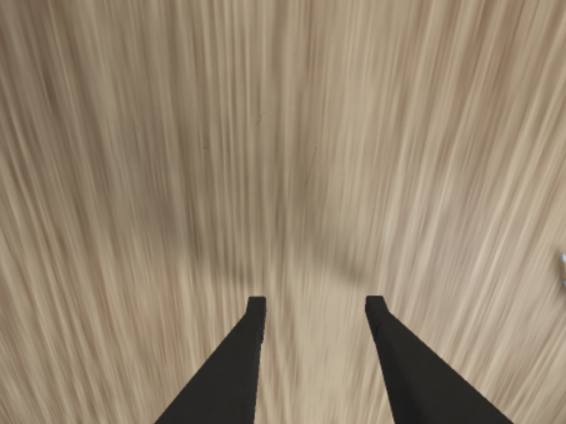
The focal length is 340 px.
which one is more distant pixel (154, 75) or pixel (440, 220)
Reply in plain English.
That's pixel (440, 220).
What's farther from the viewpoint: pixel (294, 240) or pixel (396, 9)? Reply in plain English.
Pixel (294, 240) is the more distant one.
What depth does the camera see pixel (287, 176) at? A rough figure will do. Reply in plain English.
14 cm or so.
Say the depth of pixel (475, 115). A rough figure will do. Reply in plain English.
About 12 cm.
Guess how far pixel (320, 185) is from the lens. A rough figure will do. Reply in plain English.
Its depth is about 14 cm.
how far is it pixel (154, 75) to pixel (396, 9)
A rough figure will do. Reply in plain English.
Close to 9 cm.
